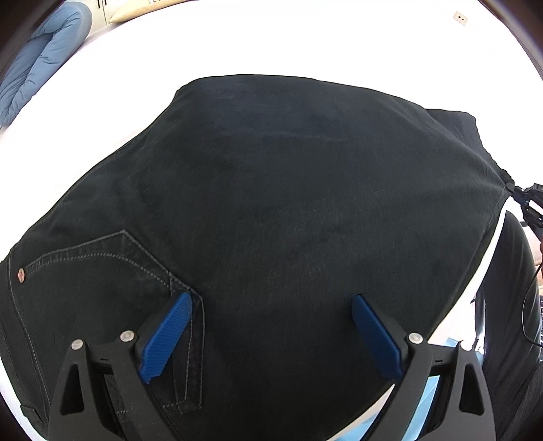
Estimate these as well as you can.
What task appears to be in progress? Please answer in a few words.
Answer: Handling or folding a garment
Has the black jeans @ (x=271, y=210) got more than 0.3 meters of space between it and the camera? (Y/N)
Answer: N
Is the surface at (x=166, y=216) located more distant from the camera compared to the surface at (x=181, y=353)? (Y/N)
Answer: Y
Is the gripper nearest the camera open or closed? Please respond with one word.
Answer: Open
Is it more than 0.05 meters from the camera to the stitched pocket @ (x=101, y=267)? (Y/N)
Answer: Y
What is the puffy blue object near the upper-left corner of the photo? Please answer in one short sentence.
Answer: It appears to be a piece of quilted or padded fabric.
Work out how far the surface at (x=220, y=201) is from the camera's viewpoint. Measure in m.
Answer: 0.129
